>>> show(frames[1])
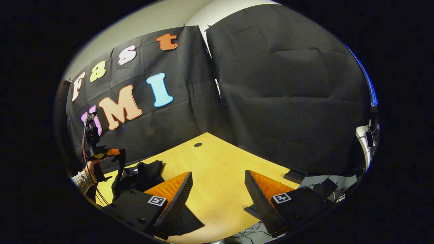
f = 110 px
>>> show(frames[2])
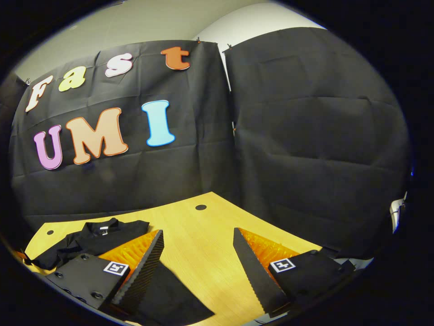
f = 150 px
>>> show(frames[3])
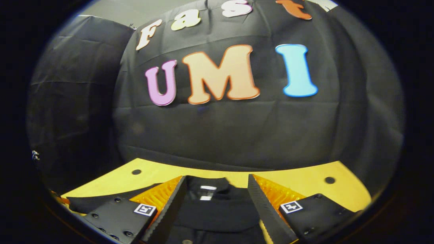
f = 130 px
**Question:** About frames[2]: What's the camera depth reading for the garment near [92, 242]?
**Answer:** 288 millimetres

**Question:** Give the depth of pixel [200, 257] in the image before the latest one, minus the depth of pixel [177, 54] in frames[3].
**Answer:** -317 millimetres

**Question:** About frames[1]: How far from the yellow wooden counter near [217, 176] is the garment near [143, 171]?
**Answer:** 404 millimetres

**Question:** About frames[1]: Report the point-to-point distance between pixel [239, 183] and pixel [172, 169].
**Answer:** 337 millimetres

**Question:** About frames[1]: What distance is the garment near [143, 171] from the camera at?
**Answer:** 481 millimetres

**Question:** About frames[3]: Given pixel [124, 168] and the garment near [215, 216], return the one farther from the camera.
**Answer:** Pixel [124, 168]

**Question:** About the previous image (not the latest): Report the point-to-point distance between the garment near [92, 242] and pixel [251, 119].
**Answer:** 1081 millimetres

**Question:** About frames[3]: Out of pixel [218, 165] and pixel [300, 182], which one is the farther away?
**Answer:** Pixel [218, 165]

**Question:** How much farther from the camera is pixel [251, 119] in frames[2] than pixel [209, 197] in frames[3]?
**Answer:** 611 millimetres

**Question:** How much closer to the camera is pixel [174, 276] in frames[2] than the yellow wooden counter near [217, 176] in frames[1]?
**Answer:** 143 millimetres

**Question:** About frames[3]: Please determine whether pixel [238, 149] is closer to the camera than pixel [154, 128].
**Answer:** Yes

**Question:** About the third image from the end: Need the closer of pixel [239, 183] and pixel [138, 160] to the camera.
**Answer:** Pixel [239, 183]

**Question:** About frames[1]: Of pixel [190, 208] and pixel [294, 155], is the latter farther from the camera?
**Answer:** Yes

